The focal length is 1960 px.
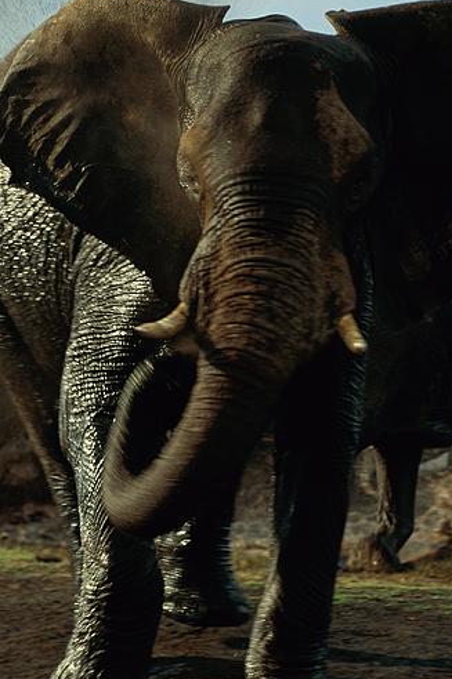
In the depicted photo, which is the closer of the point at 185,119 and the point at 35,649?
the point at 185,119

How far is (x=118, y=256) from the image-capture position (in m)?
5.63

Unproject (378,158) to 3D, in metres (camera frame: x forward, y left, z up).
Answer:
(5.07, -0.39, 0.47)

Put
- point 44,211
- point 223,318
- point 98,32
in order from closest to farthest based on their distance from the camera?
1. point 223,318
2. point 98,32
3. point 44,211

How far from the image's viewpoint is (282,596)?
5446 millimetres

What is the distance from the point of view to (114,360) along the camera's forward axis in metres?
5.50

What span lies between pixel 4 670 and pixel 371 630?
1504 millimetres

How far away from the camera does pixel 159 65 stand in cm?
524

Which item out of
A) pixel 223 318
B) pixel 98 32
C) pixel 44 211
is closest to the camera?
pixel 223 318

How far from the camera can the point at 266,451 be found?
13.4 meters

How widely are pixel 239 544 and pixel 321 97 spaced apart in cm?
712

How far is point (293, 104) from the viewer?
471cm

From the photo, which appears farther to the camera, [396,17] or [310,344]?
[396,17]

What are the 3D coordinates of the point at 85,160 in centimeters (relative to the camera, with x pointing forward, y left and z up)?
(538, 39, 49)

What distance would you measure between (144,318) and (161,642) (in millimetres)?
1884

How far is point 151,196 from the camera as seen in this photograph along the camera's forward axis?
17.0ft

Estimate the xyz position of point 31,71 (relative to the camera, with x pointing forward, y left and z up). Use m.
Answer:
(5.55, 0.55, 0.76)

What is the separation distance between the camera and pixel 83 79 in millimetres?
5413

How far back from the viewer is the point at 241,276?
454 centimetres

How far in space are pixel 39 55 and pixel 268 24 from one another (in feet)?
2.71

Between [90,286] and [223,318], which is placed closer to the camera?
[223,318]

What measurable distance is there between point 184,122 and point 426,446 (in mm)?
5648

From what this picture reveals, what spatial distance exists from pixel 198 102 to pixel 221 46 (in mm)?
156
